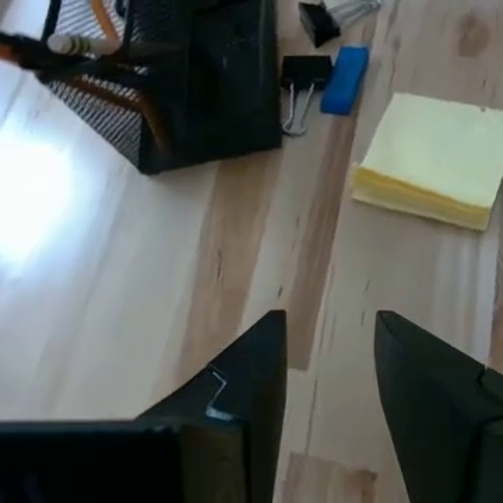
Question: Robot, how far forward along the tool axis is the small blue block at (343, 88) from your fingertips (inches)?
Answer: I'd say 8.5 in.

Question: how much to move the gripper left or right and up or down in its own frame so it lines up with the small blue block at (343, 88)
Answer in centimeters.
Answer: Move the gripper 1.8 cm to the right and 5.7 cm up.

